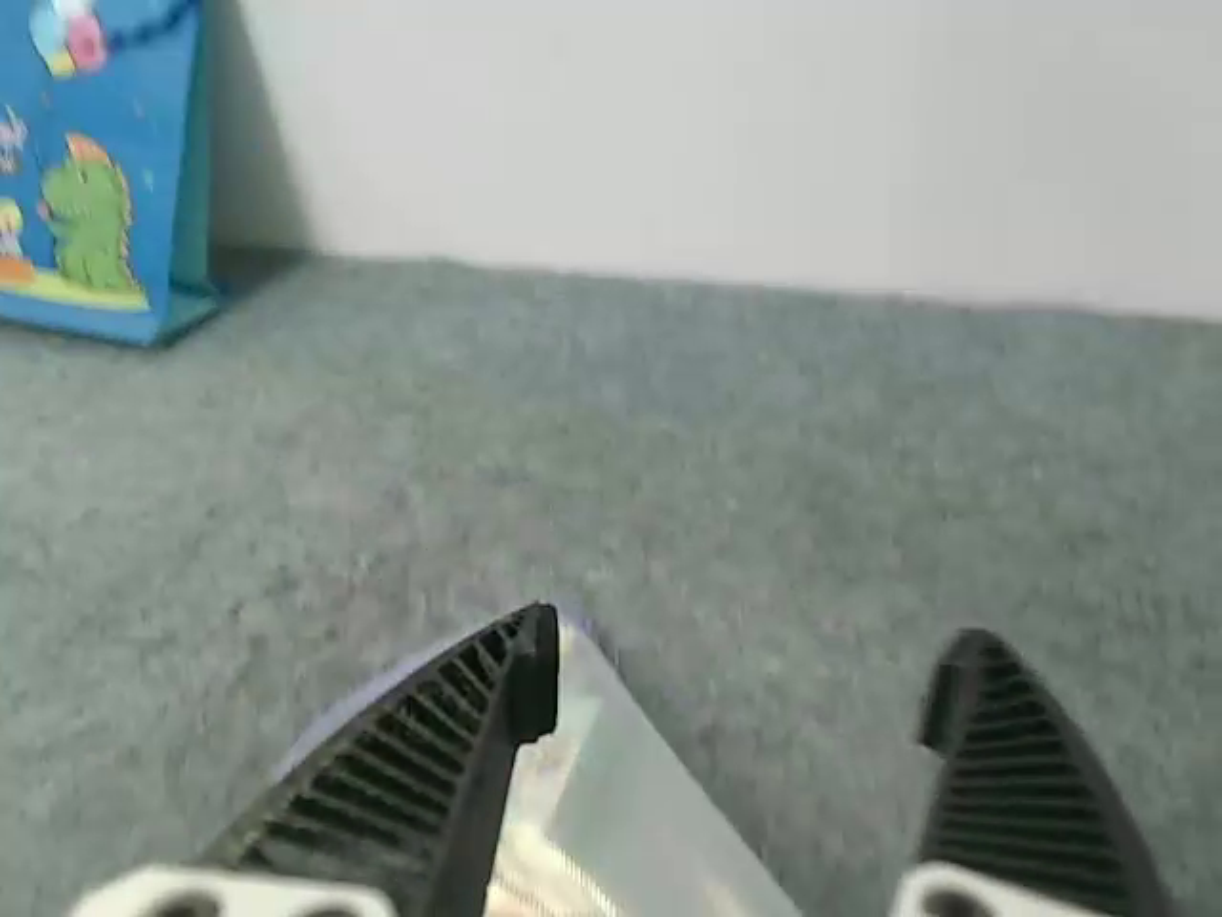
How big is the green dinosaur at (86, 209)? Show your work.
Physical size: about 9.9 cm
Edge pixels: (80, 137), (94, 289)
Size in pixels = sqrt((94 - 80)^2 + (289 - 137)^2) = 153 px
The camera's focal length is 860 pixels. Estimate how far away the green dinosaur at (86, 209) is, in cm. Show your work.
Depth = focal length * physical size / size in pixels = 860 * 9.9 / 153 = 55.6 cm
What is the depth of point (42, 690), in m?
0.36
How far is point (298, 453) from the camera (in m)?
0.47
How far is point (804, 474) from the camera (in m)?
0.43
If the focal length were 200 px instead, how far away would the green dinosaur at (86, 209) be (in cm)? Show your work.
Depth = focal length * physical size / size in pixels = 200 * 9.9 / 153 = 12.9 cm
